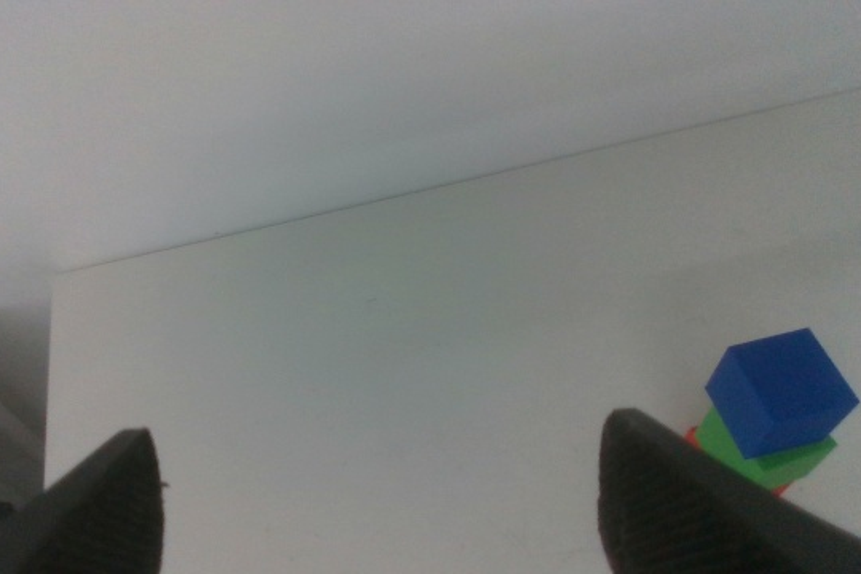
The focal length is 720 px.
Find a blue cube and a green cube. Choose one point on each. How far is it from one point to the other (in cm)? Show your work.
Blue cube: pixel (783, 397), depth ≈ 38.1 cm
Green cube: pixel (783, 467), depth ≈ 41.6 cm
Difference across the image ≈ 5.0 cm
Depth difference = 41.6 - 38.1 = 3.5 cm
Straight-line distance = √(difference across the image² + depth difference²) = √(5.0² + 3.5²) = 6.1 cm
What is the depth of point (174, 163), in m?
0.629
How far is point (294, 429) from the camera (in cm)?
58.4
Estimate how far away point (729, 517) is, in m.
0.083
